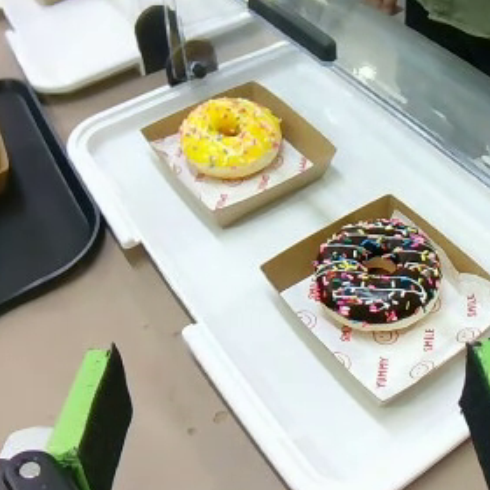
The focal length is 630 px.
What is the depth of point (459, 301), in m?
0.456
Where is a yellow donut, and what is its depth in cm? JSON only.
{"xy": [231, 137], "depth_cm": 57.0}
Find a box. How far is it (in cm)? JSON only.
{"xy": [296, 132], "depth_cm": 59.3}
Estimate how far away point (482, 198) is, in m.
0.545
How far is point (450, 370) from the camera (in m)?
0.423
